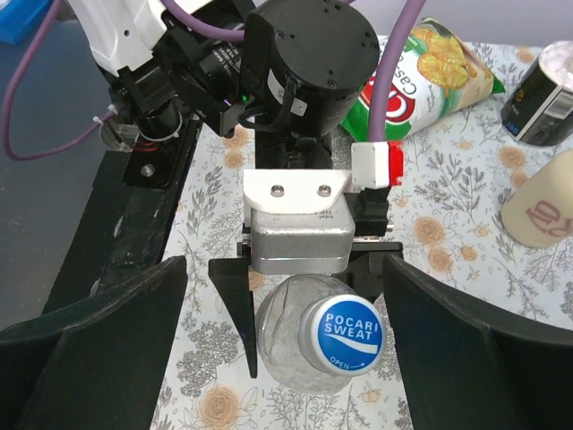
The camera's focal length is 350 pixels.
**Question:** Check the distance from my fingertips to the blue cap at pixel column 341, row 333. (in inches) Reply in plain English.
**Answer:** Measured at the fingertips, my distance to the blue cap at pixel column 341, row 333 is 1.5 in.

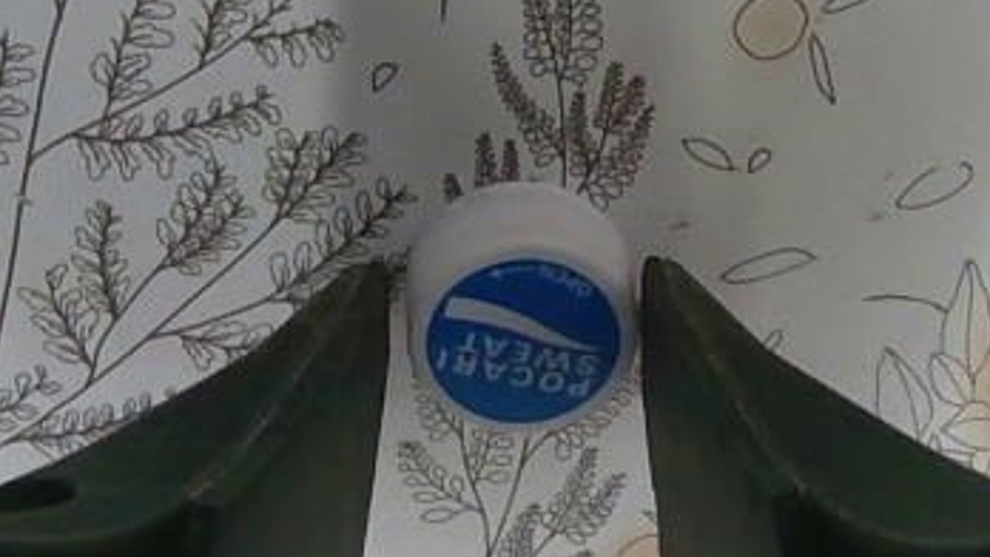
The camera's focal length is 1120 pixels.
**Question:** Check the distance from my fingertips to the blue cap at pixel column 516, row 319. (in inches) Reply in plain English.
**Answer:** Measured at the fingertips, my distance to the blue cap at pixel column 516, row 319 is 0.5 in.

